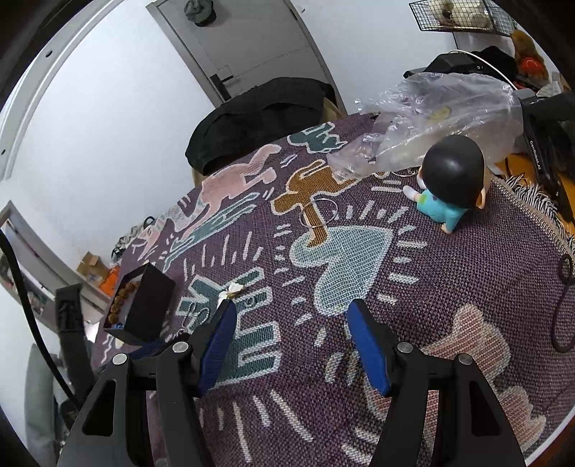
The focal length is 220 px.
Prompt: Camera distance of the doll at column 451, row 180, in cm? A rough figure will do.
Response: Approximately 13 centimetres.

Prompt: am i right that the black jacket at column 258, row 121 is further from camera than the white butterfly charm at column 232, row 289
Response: Yes

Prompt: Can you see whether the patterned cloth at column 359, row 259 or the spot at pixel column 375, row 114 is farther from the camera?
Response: The spot at pixel column 375, row 114, by depth.

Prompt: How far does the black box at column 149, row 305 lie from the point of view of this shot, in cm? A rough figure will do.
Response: Close to 26 centimetres.

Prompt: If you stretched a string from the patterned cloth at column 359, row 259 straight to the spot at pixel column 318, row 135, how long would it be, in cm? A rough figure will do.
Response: roughly 32 centimetres

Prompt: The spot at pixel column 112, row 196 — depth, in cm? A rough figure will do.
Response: Estimated at 150 centimetres.

